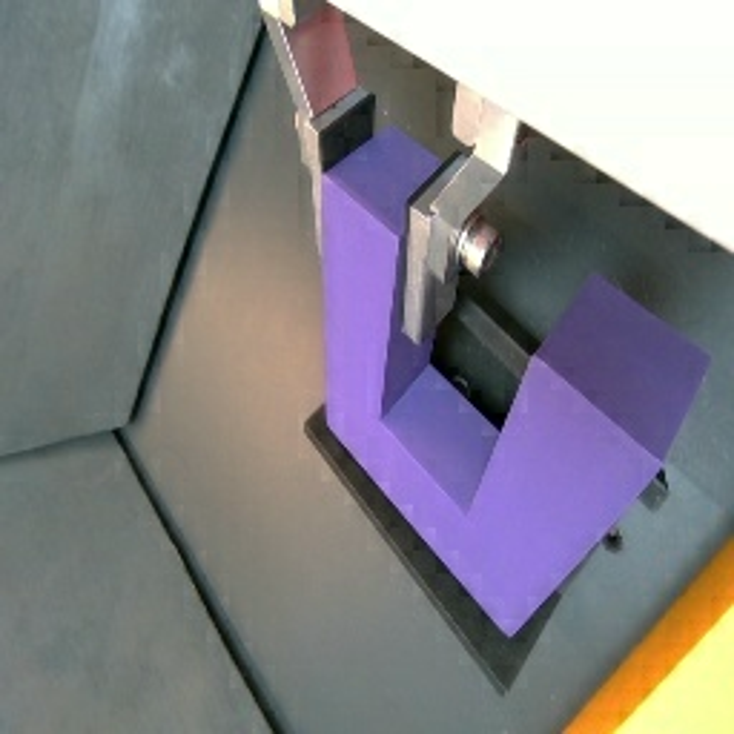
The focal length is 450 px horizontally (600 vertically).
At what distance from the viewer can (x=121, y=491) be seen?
33.5cm

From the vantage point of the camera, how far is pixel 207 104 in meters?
0.27

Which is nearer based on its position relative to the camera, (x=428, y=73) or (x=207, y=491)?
(x=428, y=73)

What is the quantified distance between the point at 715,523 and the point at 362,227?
0.15 m

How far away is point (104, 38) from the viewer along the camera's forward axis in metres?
0.26

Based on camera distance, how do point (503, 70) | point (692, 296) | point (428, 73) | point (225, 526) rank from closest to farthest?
point (503, 70), point (692, 296), point (428, 73), point (225, 526)

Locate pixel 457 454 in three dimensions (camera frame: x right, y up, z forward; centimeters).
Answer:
(3.5, -2.4, 16.1)

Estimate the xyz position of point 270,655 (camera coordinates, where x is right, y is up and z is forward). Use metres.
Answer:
(-0.056, -0.137, 0.282)

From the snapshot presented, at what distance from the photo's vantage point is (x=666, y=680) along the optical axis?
14.3cm

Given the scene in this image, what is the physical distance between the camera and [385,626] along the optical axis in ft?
0.78

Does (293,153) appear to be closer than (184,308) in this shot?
Yes

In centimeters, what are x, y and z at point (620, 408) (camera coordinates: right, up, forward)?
(5.6, -0.7, 9.5)

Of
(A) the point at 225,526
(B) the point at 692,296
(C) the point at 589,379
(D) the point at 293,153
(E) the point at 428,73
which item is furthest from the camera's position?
(A) the point at 225,526

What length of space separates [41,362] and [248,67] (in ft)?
0.70

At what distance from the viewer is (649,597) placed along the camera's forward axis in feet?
0.58

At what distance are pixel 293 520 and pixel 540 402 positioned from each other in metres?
0.20

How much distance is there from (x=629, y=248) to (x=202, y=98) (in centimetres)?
24.1

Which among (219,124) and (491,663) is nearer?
(491,663)

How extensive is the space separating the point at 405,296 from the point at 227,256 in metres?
0.19

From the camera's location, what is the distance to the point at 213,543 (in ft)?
1.01

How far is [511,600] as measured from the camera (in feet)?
0.50

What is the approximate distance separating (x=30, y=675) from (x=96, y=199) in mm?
232

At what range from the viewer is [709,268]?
163 mm
